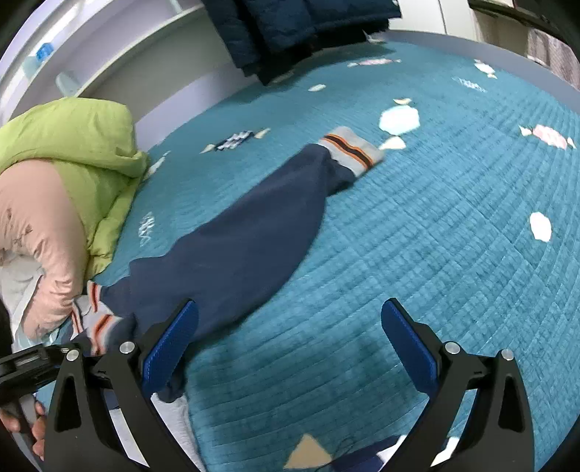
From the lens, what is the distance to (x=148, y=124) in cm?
70.1

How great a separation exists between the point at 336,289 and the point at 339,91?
46.2 cm

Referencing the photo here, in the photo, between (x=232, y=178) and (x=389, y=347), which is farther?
(x=232, y=178)

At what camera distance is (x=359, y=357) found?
14.6 cm

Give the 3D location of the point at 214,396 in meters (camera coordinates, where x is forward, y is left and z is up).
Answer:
(0.158, 0.067, -0.143)

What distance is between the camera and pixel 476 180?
190mm

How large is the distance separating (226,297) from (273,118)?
40.4 cm

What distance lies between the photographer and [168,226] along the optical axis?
0.346 m

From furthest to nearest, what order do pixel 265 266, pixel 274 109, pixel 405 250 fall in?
pixel 274 109 → pixel 265 266 → pixel 405 250

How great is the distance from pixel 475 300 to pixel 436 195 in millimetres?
118

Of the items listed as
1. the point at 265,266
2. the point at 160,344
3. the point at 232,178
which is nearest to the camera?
the point at 160,344

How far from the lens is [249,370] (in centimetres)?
16.6

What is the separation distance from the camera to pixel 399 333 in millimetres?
88

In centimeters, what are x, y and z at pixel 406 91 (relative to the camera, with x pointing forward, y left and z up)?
(35.4, -24.0, 29.9)

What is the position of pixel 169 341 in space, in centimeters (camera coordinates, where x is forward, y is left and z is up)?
(7.7, 4.9, -4.3)

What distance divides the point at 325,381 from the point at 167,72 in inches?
39.17

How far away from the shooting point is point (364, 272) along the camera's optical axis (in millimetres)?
187

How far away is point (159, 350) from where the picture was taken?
67mm

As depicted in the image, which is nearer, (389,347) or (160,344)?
(160,344)

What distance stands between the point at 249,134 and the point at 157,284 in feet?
1.159

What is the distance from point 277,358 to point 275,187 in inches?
7.23

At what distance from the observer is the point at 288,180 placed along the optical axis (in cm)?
26.3

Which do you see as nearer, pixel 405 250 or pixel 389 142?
pixel 405 250
